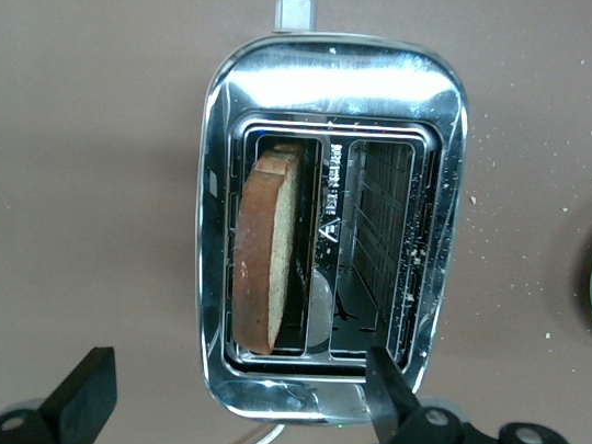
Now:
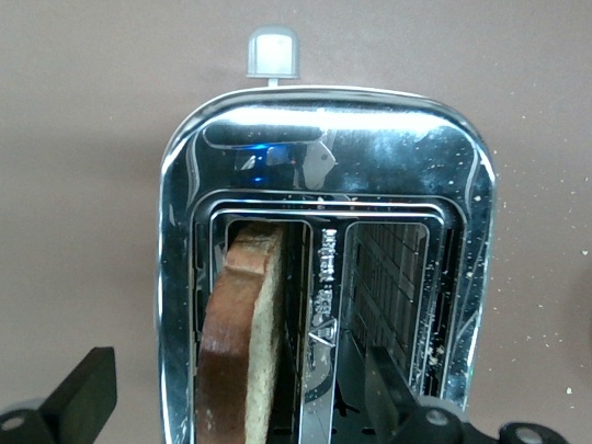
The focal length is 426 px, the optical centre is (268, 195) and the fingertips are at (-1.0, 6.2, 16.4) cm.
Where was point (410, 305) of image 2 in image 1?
[400, 215]
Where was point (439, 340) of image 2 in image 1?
[421, 243]
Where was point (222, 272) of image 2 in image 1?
[253, 172]
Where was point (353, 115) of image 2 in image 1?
[357, 54]
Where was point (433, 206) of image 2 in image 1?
[418, 131]
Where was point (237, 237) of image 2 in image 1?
[264, 153]
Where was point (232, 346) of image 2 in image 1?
[262, 216]
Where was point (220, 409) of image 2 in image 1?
[252, 261]
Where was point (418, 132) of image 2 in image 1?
[407, 69]
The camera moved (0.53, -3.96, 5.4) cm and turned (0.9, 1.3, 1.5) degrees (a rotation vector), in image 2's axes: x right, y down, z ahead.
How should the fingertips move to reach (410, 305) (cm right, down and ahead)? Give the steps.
Match in image 1: (400, 215)
Lens distortion: small
With the camera's turn undone = (400, 215) rotated by (-0.9, -1.3, -1.5) degrees = (390, 218)
Shift in y = 218 - 305 = -87 px
Pixels from centre = 218 - 195 = 23 px
Depth = (focal length * move down - pixels from centre * move ahead) / shift = (426 * (-3.96) - 23 * 5.4) / (-87) = (-1686.96 - 124.2) / (-87) = -1811.16 / (-87) = 20.8 cm
Right of the camera = (x - centre x) * depth / focal length = (410 - 268) * 20.8 / 426 = 6.9 cm
Down from the camera = (y - centre y) * depth / focal length = (305 - 195) * 20.8 / 426 = 5.4 cm
From the fingertips = (right, down, depth) - fingertips = (6.9, 5.4, 20.8) - (-1.0, 6.2, 16.4) = (7.9, -0.8, 4.4) cm
Between the fingers? no
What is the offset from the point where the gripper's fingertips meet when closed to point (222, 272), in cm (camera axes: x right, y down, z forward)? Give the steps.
Match in image 1: (253, 172)
Lens distortion: small
With the camera's turn undone = (253, 172) rotated by (-0.9, -1.3, -1.5) degrees = (243, 179)
Shift in y = 179 - 272 = -93 px
Pixels from centre = 179 - 195 = -16 px
Depth = (focal length * move down - pixels from centre * move ahead) / shift = (426 * (-3.96) - (-16) * 5.4) / (-93) = (-1686.96 - (-86.4)) / (-93) = -1600.56 / (-93) = 17.2 cm
Right of the camera = (x - centre x) * depth / focal length = (222 - 268) * 17.2 / 426 = -1.9 cm
Down from the camera = (y - centre y) * depth / focal length = (272 - 195) * 17.2 / 426 = 3.1 cm
From the fingertips = (right, down, depth) - fingertips = (-1.9, 3.1, 17.2) - (-1.0, 6.2, 16.4) = (-0.9, -3.1, 0.8) cm
Between the fingers? no
